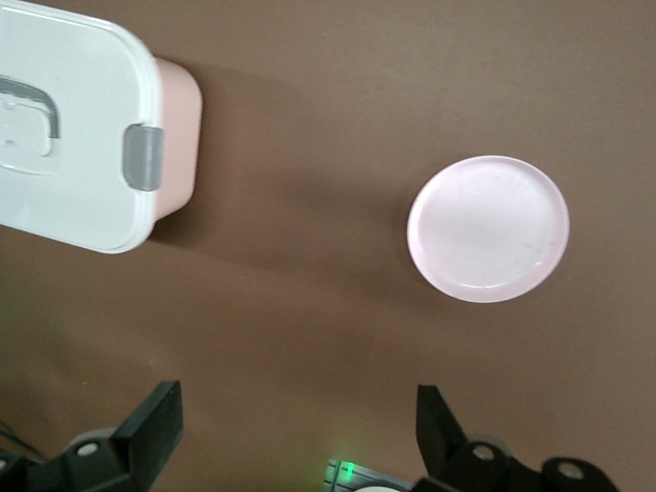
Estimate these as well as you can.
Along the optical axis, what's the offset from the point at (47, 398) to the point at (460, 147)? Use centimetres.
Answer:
-28.4
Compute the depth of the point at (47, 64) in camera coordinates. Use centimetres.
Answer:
39.9
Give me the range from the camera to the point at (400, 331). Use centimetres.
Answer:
56.5
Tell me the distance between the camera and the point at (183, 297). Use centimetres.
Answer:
63.1
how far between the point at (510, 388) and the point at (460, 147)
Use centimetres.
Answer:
33.8
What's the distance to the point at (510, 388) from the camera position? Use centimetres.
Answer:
55.3
